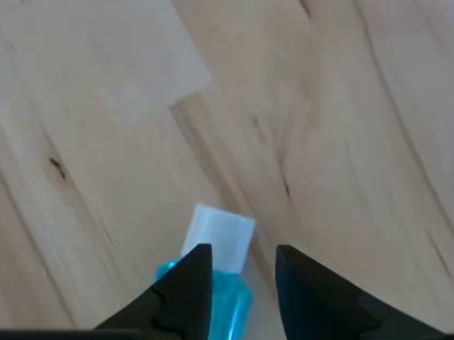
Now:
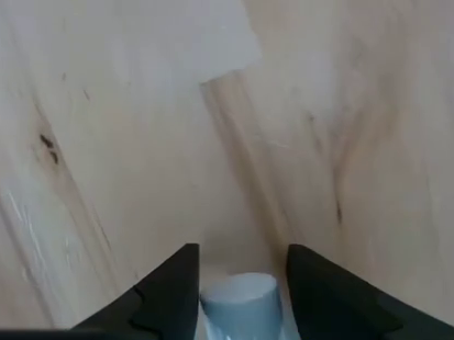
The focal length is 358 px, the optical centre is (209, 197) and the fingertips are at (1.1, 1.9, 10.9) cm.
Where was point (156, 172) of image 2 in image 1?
[141, 174]
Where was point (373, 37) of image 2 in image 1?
[291, 56]
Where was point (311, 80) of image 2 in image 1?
[252, 92]
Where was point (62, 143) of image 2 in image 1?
[66, 161]
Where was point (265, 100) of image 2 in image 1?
[219, 110]
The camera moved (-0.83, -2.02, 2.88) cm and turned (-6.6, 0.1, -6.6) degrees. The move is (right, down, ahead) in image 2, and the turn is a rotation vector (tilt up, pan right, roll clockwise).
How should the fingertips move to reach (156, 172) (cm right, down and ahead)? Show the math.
Match in image 1: (141, 174)
Lens distortion: small
Without the rotation = (141, 174) rotated by (6.6, -0.1, 6.6) degrees = (145, 124)
Parallax in y = 124 - 172 = -48 px
Pixels from centre = 124 - 197 = -73 px
Depth = (focal length · move down - pixels from centre · move ahead) / parallax = (358 · (-2.02) - (-73) · 2.88) / (-48) = (-723.16 - (-210.24)) / (-48) = -512.92 / (-48) = 10.7 cm
Right of the camera = (x - centre x) · depth / focal length = (156 - 209) · 10.7 / 358 = -1.6 cm
Down from the camera = (y - centre y) · depth / focal length = (172 - 197) · 10.7 / 358 = -0.7 cm
Offset = (right, down, depth) - fingertips = (-1.6, -0.7, 10.7) - (1.1, 1.9, 10.9) = (-2.7, -2.6, -0.2) cm
Would closing now pinch that exact spot? no
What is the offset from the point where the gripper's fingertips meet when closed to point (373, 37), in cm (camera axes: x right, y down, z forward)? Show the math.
Match in image 1: (291, 56)
Lens distortion: small
Without the rotation = (291, 56) rotated by (6.6, -0.1, 6.6) degrees = (314, 17)
Parallax in x = 314 - 373 = -59 px
Pixels from centre = 314 - 209 = 105 px
Depth = (focal length · move right - pixels from centre · move ahead) / parallax = (358 · (-0.83) - 105 · 2.88) / (-59) = (-297.14 - 302.4) / (-59) = -599.54 / (-59) = 10.2 cm
Right of the camera = (x - centre x) · depth / focal length = (373 - 209) · 10.2 / 358 = 4.7 cm
Down from the camera = (y - centre y) · depth / focal length = (37 - 197) · 10.2 / 358 = -4.6 cm
Offset = (right, down, depth) - fingertips = (4.7, -4.6, 10.2) - (1.1, 1.9, 10.9) = (3.6, -6.5, -0.7) cm
Would closing now pinch that exact spot? no
